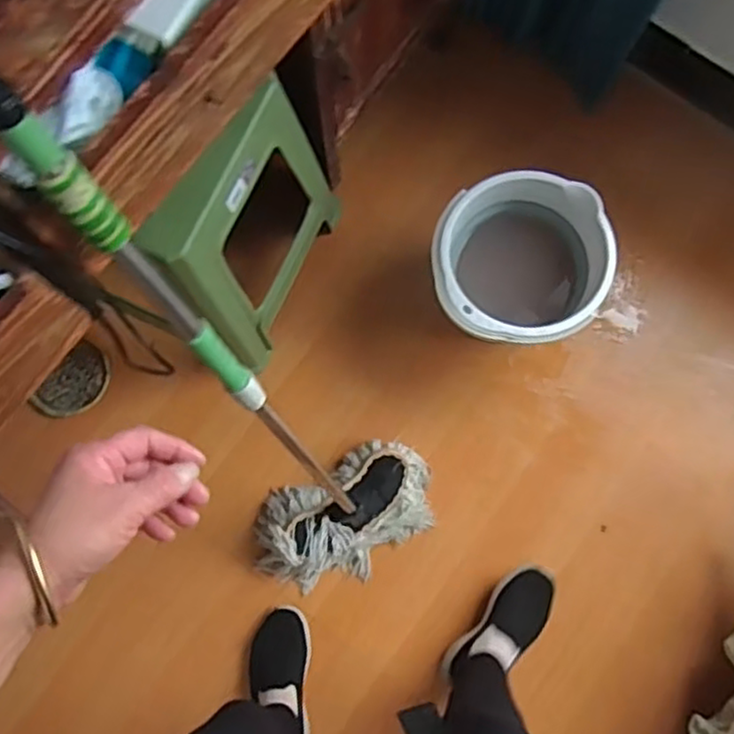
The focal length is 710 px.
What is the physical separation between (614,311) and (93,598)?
3.602 ft

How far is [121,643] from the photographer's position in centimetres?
123.8

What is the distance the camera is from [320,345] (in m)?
1.363

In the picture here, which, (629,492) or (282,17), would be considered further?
(629,492)

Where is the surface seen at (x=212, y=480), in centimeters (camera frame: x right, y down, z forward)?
(-28.9, 21.3, 132.6)

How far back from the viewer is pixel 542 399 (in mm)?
1354

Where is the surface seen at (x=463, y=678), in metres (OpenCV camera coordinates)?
(0.156, 0.503, 1.140)

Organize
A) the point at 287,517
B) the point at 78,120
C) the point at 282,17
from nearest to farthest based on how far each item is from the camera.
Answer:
1. the point at 78,120
2. the point at 282,17
3. the point at 287,517

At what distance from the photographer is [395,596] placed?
1.298 m

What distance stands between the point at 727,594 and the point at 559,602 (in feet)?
1.035

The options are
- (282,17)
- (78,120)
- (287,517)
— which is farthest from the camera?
(287,517)

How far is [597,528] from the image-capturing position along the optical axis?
1.305 m

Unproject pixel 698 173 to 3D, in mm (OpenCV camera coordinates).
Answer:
(629, -366, 1338)

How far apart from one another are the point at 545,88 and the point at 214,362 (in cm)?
90.4

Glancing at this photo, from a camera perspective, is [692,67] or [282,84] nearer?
[282,84]

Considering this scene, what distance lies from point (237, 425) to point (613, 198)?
84.5 cm

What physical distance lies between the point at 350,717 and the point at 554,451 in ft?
1.988

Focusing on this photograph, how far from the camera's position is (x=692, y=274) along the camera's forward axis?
137.0cm

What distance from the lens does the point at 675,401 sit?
1360 millimetres

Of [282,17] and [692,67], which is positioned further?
[692,67]

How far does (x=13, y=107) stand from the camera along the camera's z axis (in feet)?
1.552

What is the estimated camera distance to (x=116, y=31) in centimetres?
59.1

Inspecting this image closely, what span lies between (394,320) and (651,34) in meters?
0.746
